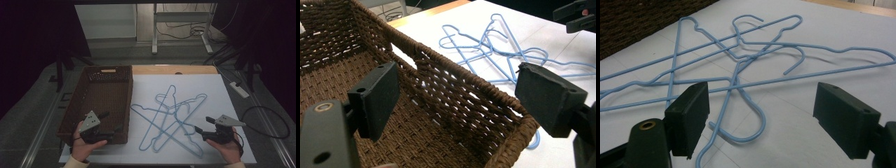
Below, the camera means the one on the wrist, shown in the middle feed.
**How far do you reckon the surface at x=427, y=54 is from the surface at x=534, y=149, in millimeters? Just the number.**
194

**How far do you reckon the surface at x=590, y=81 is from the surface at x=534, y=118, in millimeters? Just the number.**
337

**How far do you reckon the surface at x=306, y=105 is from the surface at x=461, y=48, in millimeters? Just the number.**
326

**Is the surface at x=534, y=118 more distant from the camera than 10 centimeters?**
no

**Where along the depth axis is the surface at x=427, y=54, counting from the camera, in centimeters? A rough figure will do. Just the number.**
18

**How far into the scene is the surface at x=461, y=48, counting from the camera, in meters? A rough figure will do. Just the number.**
0.39

